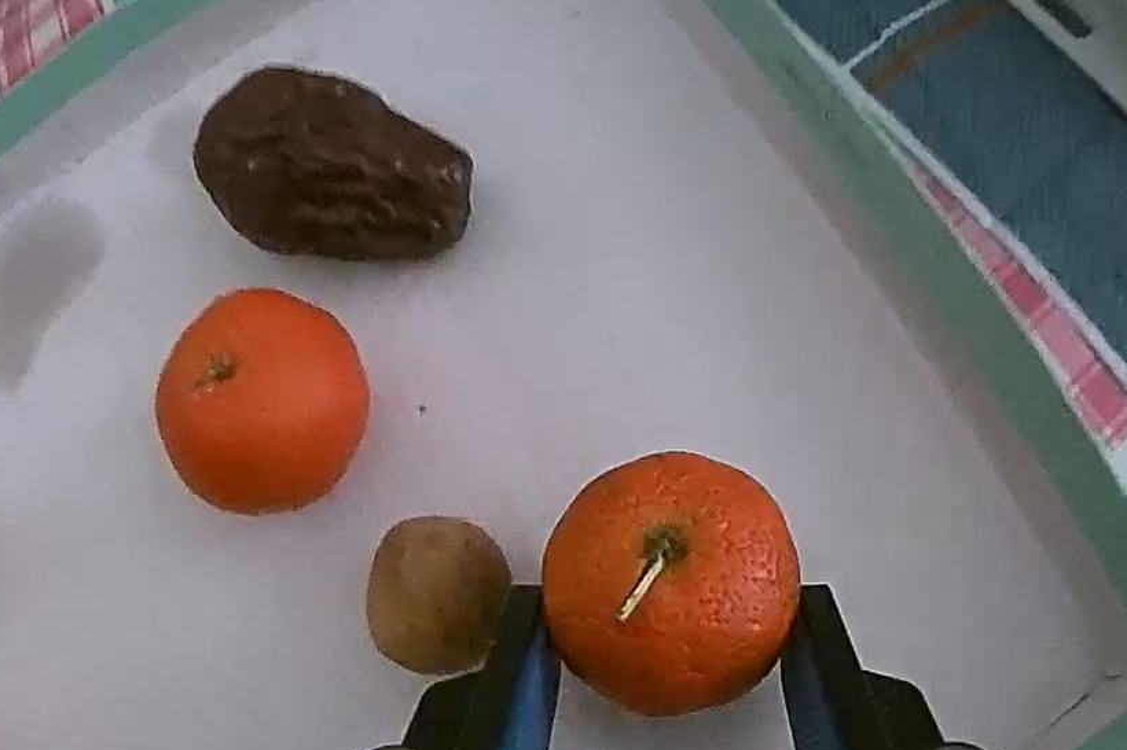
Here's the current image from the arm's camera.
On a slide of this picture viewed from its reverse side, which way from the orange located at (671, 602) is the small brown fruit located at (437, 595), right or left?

right

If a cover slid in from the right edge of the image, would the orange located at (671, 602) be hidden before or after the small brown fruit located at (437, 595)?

before

